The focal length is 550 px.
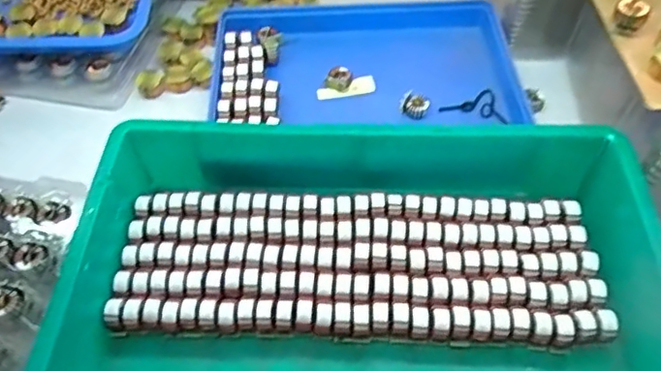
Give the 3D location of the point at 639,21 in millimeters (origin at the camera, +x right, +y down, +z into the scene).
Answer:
(267, -142, 494)

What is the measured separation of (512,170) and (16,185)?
0.451m

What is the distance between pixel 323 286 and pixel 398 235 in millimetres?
81

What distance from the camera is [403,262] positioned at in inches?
18.07

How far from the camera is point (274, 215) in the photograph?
19.22 inches

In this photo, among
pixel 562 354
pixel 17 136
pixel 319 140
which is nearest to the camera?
pixel 562 354

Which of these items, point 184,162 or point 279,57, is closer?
point 184,162

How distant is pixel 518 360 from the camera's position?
0.437 metres

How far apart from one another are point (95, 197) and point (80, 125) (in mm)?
188

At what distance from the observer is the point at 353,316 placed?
16.88 inches

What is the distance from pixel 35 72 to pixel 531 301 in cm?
57.4

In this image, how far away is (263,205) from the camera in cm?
49.4

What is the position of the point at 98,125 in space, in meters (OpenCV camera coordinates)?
(-0.256, -0.066, 0.603)

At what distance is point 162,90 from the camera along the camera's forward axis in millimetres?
615

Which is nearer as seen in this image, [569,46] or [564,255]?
[564,255]

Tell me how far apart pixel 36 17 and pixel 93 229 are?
346mm

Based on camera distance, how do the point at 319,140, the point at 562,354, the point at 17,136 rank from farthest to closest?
the point at 17,136 > the point at 319,140 > the point at 562,354

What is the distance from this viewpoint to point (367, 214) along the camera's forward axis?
0.488 metres

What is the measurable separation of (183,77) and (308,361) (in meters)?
0.353

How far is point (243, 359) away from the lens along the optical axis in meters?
0.430

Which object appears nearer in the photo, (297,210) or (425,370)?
(425,370)

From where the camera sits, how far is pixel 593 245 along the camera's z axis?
48.4 centimetres

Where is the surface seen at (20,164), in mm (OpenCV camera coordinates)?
(-335, -23, 589)
